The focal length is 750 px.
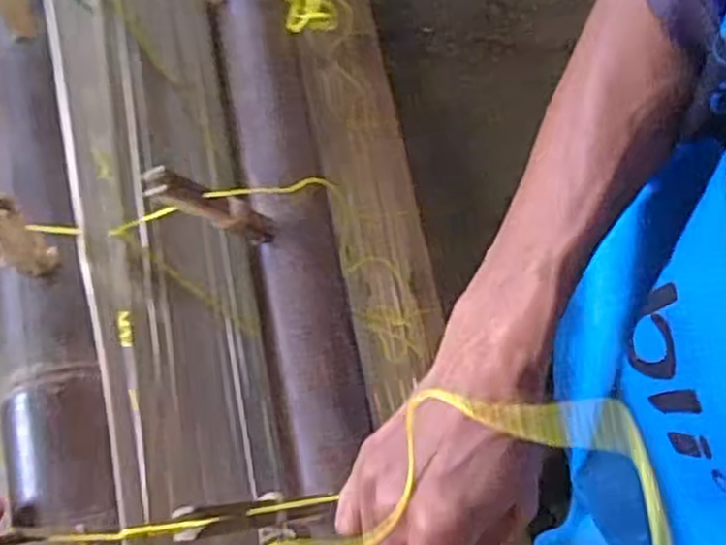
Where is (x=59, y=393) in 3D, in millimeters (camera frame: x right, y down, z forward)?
(-150, 62, 411)

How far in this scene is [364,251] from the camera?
126.9 centimetres

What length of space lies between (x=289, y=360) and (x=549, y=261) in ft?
0.501

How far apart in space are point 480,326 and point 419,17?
1.249 metres

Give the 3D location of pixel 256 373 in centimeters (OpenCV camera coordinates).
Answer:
(-7.3, 7.3, 55.6)

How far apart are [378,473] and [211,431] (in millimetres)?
254

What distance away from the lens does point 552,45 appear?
142.3 centimetres

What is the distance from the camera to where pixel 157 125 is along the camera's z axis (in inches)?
23.08

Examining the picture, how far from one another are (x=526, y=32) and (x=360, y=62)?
1.101 feet

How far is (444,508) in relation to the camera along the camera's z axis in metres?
0.273

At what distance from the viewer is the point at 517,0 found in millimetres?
1462

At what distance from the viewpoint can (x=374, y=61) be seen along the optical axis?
1380 mm

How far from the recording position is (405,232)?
1.284 metres

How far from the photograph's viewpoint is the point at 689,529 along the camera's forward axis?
29.6 centimetres

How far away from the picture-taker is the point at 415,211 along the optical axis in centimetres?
129.4

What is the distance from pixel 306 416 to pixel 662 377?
6.96 inches

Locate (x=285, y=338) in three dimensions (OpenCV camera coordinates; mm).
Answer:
(-37, 35, 397)
